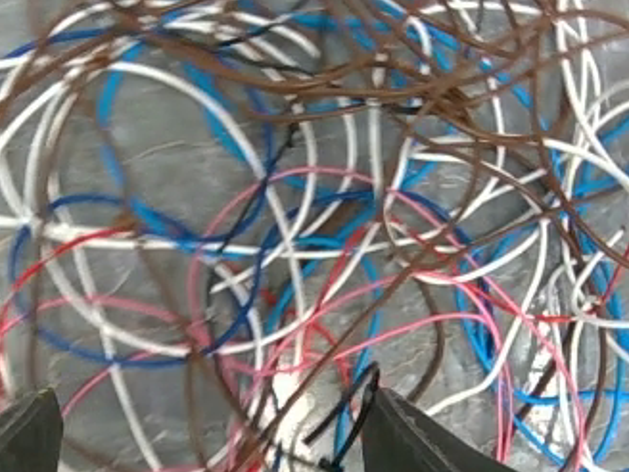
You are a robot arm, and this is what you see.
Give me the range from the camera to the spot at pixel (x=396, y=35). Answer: 23.6 cm.
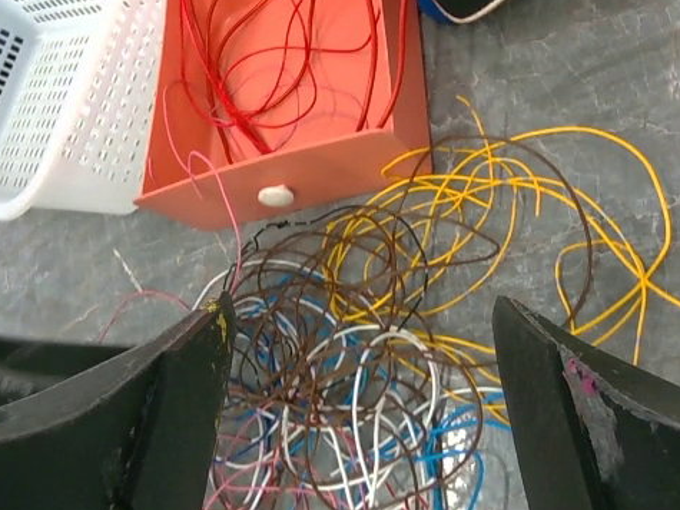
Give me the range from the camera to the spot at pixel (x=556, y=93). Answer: 30.5 cm.
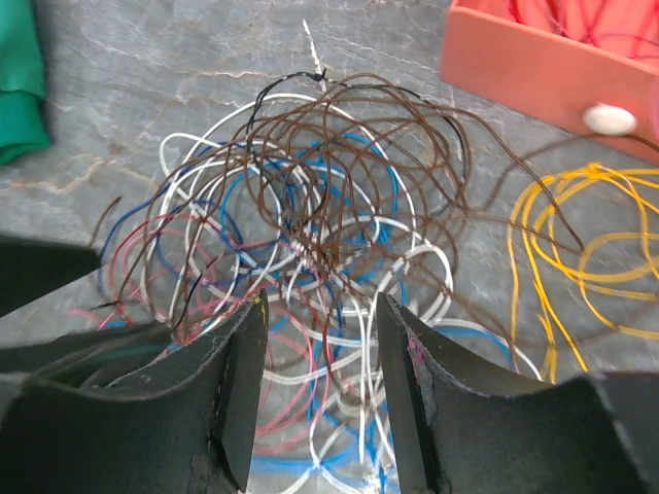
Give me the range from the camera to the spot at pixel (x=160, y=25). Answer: 29.2 cm.
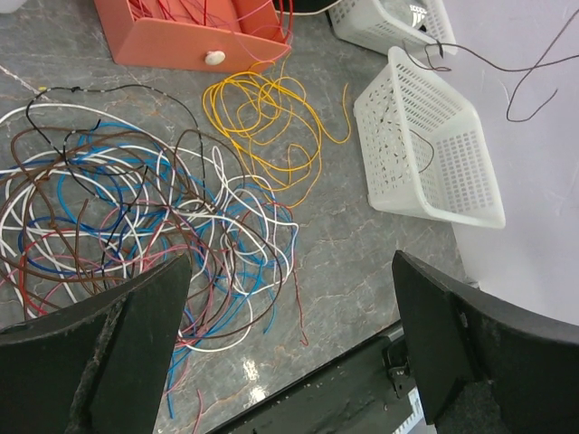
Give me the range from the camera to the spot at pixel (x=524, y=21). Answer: 68.3 cm.
